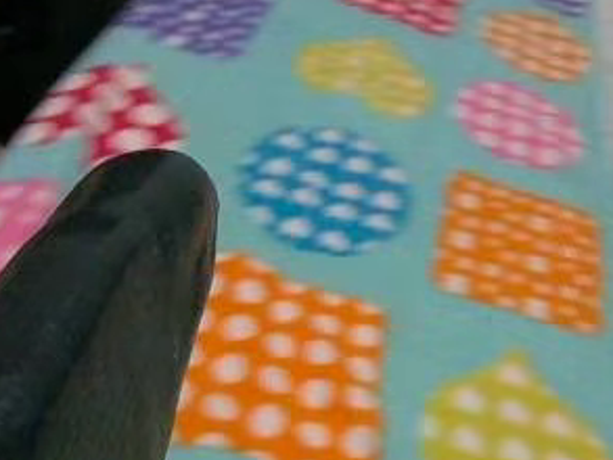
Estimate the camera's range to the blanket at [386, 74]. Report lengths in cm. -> The depth of the blanket at [386, 74] is 77 cm.
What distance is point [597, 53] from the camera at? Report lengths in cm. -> The image puts point [597, 53] at a depth of 90 cm.
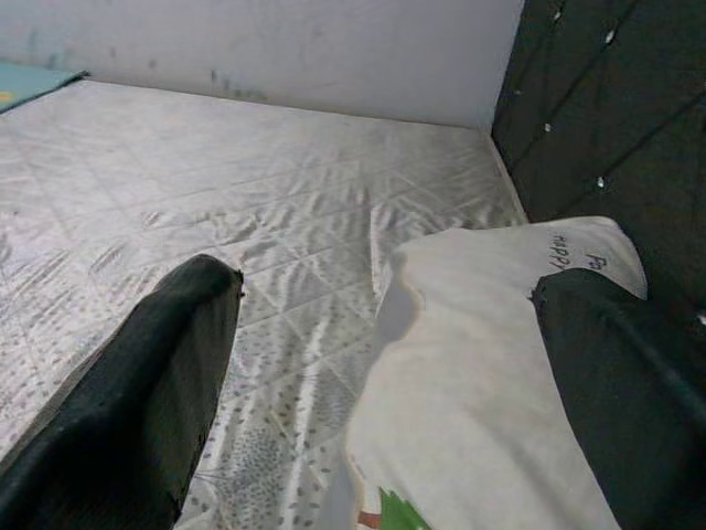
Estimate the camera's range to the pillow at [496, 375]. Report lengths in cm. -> The depth of the pillow at [496, 375] is 37 cm.
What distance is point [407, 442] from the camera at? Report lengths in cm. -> The image puts point [407, 442] at a depth of 35 cm.
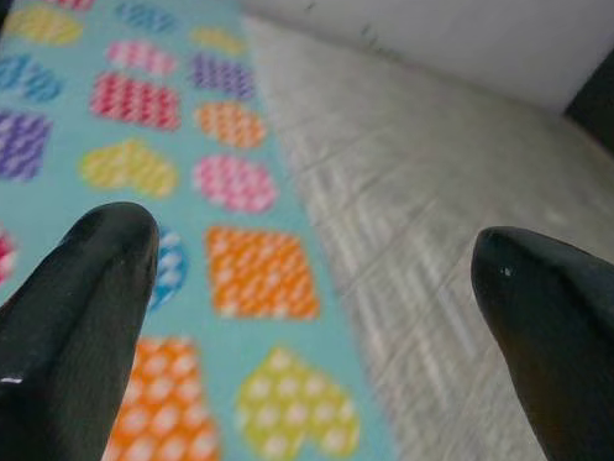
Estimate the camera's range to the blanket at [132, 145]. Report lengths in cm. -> The depth of the blanket at [132, 145] is 68 cm.
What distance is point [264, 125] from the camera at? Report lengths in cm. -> The image puts point [264, 125] at a depth of 88 cm.
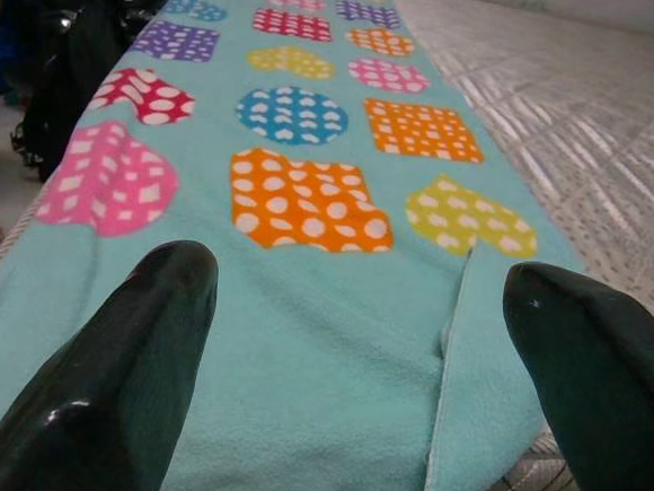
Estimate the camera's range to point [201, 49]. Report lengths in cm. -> The depth of point [201, 49] is 62 cm.
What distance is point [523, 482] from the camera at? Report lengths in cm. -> The image puts point [523, 482] at a depth of 26 cm.
